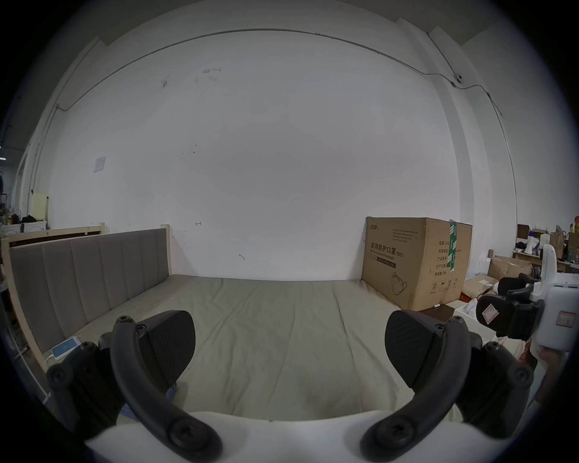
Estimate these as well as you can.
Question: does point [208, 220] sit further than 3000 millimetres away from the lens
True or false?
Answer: false

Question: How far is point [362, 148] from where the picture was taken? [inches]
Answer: Point [362, 148] has a depth from the camera of 47.3 inches.

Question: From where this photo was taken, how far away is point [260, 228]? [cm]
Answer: The camera sees point [260, 228] at a depth of 117.8 centimetres.

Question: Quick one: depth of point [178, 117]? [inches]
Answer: The camera is separated from point [178, 117] by 41.1 inches.

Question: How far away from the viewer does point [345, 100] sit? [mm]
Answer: The distance between the lens and point [345, 100] is 1161 millimetres.

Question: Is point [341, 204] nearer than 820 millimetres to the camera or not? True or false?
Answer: false

